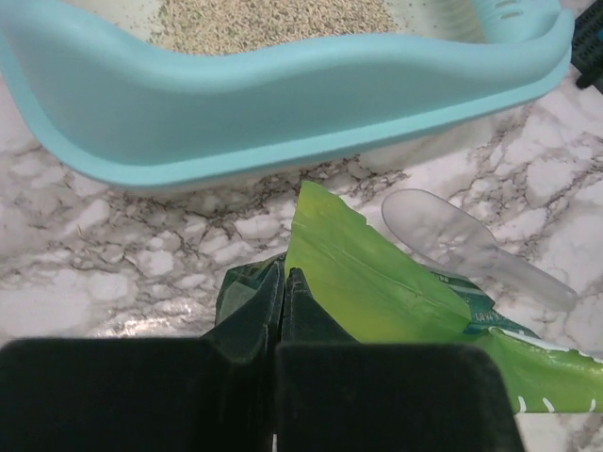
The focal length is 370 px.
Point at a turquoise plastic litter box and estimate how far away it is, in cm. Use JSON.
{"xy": [138, 115], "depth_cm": 19.9}
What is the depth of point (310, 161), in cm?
27.3
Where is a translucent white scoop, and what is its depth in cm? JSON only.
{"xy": [453, 242], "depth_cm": 37.6}
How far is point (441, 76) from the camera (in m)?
0.257
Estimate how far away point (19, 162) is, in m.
0.317
